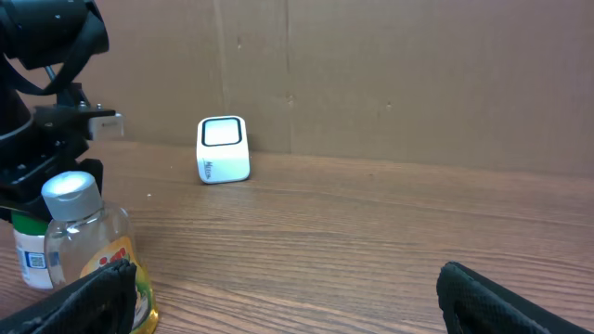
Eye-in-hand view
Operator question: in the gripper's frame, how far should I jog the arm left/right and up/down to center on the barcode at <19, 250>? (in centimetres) Left by 24.4 centimetres and down by 10.6 centimetres.
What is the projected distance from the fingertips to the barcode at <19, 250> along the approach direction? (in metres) Around 0.136 metres.
